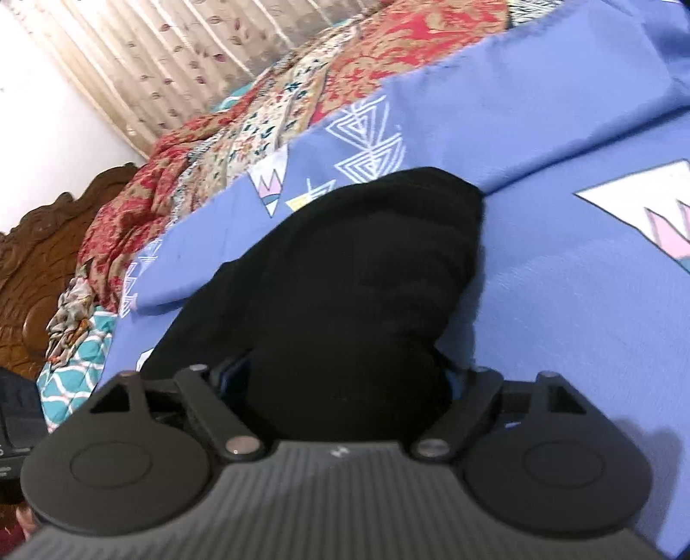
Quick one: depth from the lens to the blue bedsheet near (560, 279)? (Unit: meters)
about 0.132 m
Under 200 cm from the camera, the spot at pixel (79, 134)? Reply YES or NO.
YES
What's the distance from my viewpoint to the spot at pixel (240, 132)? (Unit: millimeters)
about 555 mm
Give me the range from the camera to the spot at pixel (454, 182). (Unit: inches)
about 6.9 in
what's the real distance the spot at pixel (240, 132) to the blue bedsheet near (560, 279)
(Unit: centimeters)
about 58.8 cm
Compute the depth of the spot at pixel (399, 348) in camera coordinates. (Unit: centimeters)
about 10.1 cm
